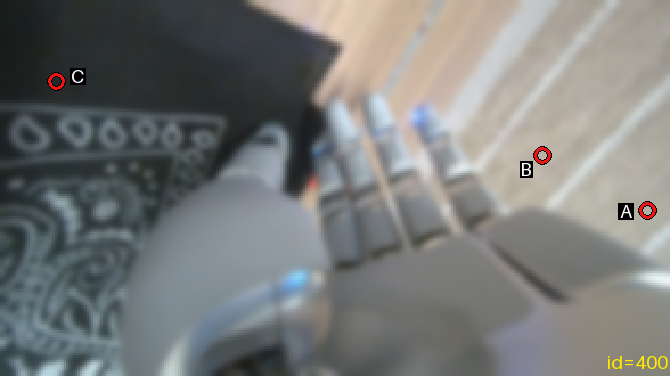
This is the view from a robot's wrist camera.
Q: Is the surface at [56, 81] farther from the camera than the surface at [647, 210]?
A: nope
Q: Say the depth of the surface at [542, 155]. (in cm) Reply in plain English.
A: 40.2 centimeters.
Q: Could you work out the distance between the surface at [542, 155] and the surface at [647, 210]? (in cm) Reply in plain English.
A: I get 12.9 centimeters.
